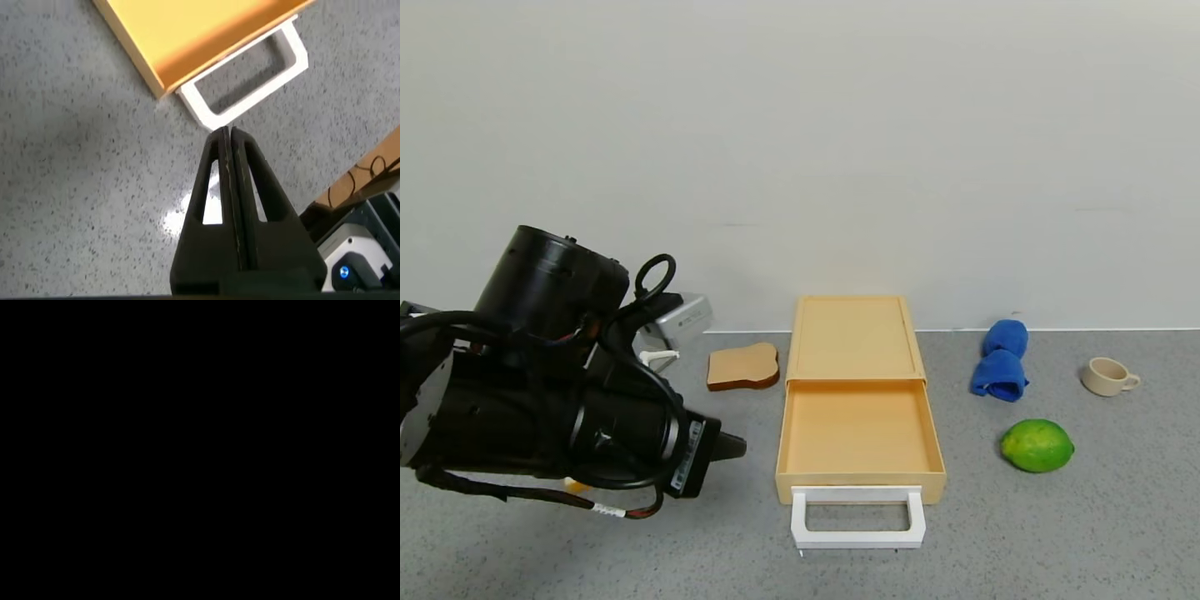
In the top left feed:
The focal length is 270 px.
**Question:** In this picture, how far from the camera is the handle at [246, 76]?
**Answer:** The camera is 31.6cm from the handle at [246, 76].

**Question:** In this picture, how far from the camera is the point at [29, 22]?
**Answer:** The camera is 25.9cm from the point at [29, 22].

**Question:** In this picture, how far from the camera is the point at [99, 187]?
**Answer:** The camera is 27.6cm from the point at [99, 187].

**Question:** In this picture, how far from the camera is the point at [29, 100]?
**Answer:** The camera is 25.9cm from the point at [29, 100].

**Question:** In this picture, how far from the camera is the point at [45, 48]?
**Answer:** The camera is 26.2cm from the point at [45, 48].

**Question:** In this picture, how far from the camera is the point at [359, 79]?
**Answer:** The camera is 35.9cm from the point at [359, 79].

